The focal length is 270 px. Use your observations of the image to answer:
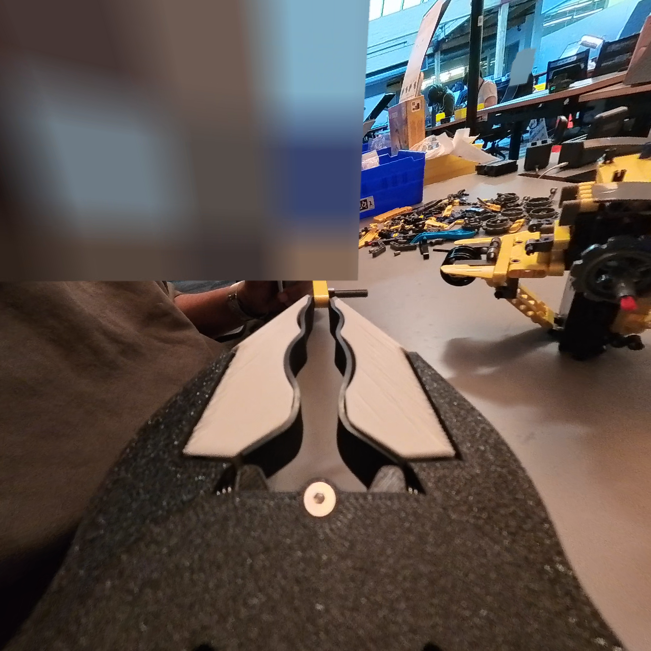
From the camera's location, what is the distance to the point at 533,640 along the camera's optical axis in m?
0.037

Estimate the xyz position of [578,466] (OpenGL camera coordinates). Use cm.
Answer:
(14.0, -7.8, -15.2)

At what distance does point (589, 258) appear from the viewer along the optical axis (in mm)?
150

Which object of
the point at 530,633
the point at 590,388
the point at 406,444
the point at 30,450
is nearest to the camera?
the point at 530,633

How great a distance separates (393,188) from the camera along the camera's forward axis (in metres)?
0.635

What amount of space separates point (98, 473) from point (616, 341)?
34.1 cm

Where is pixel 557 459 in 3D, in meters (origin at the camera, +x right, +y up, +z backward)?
(0.133, -0.077, -0.157)

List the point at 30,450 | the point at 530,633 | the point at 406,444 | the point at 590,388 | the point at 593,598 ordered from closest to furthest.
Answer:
the point at 530,633, the point at 406,444, the point at 593,598, the point at 30,450, the point at 590,388

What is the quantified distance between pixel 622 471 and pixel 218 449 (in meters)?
0.205

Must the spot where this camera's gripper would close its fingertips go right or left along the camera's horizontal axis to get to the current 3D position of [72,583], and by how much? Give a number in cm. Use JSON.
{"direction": "left", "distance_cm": 4.2}

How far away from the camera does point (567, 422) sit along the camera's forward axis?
0.172 meters

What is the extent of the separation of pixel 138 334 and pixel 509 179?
79.7cm

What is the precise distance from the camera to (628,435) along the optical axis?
158 mm

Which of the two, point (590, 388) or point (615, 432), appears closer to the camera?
point (615, 432)

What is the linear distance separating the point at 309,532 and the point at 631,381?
24.8cm

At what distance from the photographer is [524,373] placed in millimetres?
209

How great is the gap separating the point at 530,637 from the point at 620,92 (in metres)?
2.428

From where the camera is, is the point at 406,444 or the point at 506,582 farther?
the point at 406,444

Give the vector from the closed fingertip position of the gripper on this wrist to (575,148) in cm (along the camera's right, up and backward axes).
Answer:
(51.8, 35.2, -41.4)

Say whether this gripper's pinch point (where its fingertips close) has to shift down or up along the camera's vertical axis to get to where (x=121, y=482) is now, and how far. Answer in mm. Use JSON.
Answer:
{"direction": "down", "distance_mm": 48}

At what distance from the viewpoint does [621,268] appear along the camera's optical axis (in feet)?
0.478

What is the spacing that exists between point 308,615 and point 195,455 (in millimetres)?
39

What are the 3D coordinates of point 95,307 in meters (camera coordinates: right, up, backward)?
(-0.184, 0.015, -0.219)

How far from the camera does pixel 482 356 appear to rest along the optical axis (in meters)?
0.232

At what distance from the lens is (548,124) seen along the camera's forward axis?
9.435 ft

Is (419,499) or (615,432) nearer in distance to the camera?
(419,499)

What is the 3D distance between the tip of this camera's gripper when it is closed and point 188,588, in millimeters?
126
